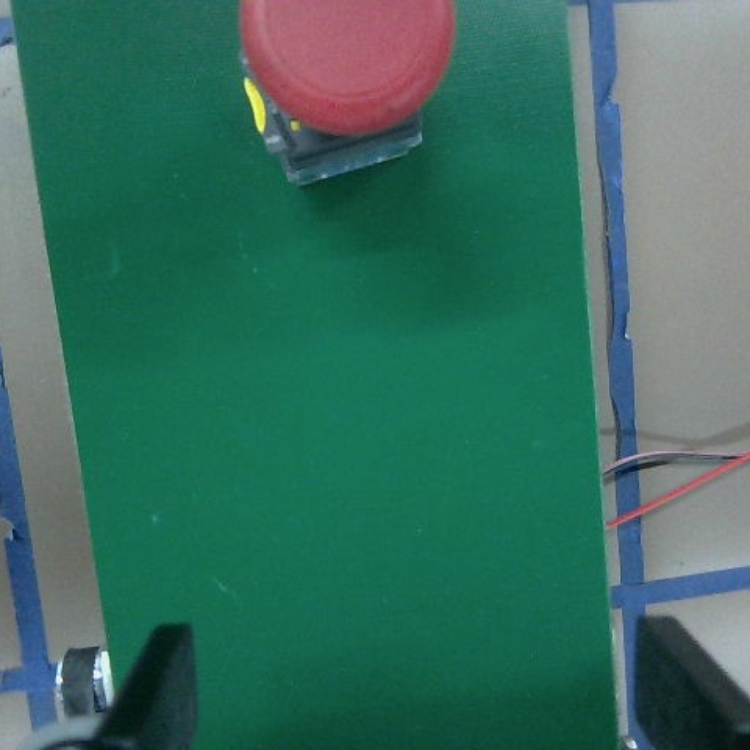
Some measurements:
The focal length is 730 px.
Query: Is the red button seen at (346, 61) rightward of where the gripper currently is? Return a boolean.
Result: false
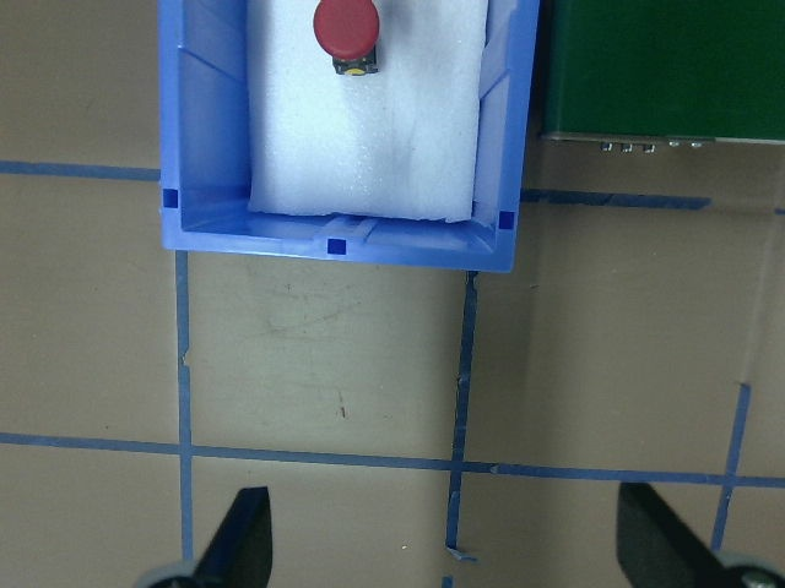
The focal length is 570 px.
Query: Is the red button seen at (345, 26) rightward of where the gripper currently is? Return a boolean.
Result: false
